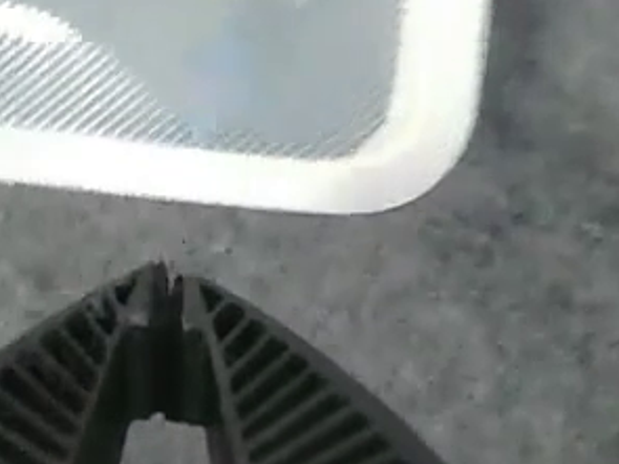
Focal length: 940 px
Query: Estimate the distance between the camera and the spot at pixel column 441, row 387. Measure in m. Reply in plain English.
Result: Close to 0.224 m.
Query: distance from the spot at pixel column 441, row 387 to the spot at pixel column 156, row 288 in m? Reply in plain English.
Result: They're about 0.114 m apart.
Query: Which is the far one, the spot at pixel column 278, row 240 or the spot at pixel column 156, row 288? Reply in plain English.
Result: It would be the spot at pixel column 278, row 240.
